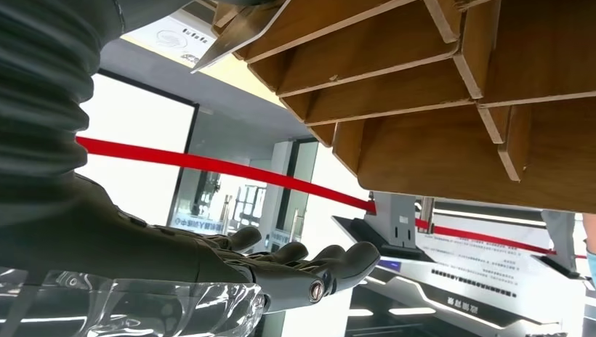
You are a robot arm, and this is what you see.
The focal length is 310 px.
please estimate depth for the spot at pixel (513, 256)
5.904 metres

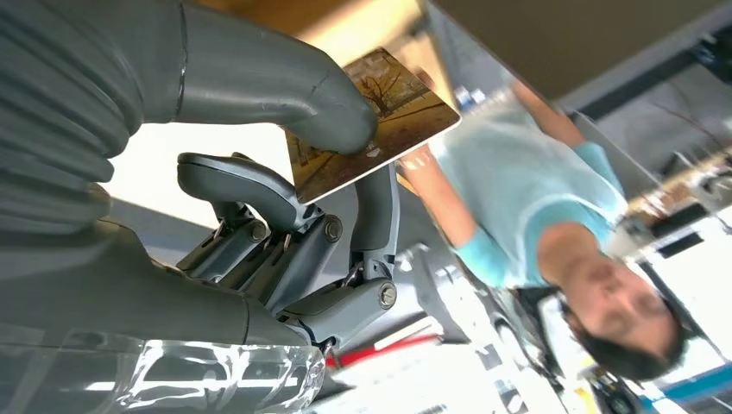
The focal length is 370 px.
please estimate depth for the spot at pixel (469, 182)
0.918 metres

